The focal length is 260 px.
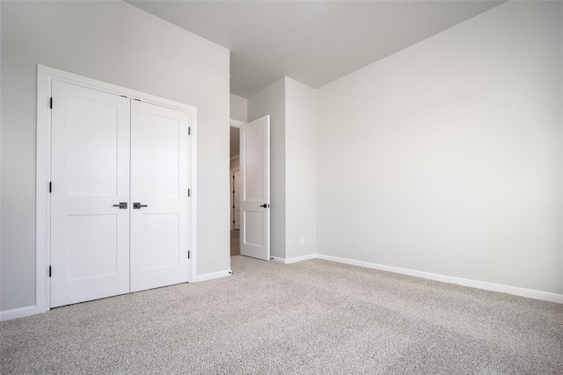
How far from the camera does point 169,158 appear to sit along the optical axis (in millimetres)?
2947

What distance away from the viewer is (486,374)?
1.37 m

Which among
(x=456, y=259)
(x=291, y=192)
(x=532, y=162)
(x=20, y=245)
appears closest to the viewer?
(x=20, y=245)

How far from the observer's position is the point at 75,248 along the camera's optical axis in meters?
2.35

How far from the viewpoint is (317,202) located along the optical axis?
15.2ft

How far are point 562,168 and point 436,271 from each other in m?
1.58

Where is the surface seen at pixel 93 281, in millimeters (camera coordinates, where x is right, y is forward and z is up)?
(-1758, 2428, -881)

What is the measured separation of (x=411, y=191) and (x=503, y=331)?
183 centimetres

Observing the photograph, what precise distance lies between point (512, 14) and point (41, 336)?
4942mm

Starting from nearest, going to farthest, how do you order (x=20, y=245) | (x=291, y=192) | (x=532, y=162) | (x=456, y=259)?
(x=20, y=245) < (x=532, y=162) < (x=456, y=259) < (x=291, y=192)

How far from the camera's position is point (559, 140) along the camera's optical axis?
2.40 meters

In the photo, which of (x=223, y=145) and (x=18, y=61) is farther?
(x=223, y=145)

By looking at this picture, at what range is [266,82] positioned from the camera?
4.43 m

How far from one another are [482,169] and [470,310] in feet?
4.90

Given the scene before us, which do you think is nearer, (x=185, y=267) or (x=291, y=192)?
(x=185, y=267)

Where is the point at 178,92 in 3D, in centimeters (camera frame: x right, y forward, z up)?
(-121, 304, 111)

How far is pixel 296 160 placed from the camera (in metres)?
4.39

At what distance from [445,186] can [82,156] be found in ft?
12.7

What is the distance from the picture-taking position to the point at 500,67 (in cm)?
272

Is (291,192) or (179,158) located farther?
(291,192)

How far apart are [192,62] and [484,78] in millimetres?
3323

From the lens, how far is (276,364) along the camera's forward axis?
1.44m

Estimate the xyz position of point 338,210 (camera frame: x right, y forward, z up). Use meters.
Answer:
(0.93, 4.27, -0.38)
